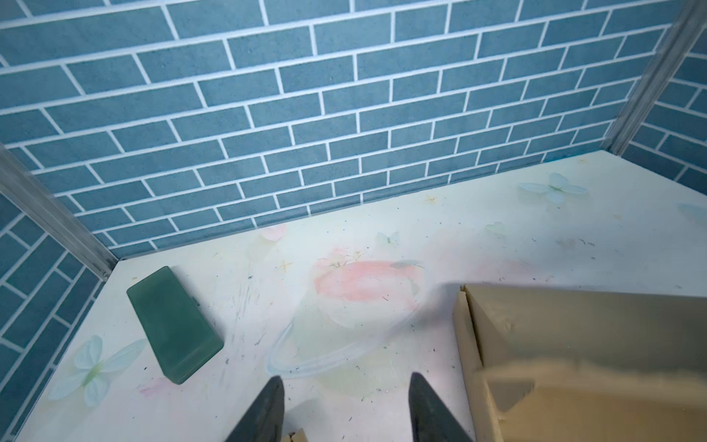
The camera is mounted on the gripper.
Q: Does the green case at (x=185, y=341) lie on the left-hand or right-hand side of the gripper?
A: The side of the gripper that the green case is on is the left.
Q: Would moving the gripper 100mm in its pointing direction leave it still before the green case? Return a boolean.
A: True
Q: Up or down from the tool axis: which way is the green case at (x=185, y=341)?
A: For pointing at the green case at (x=185, y=341), the required vertical shift in the gripper's own frame is down.
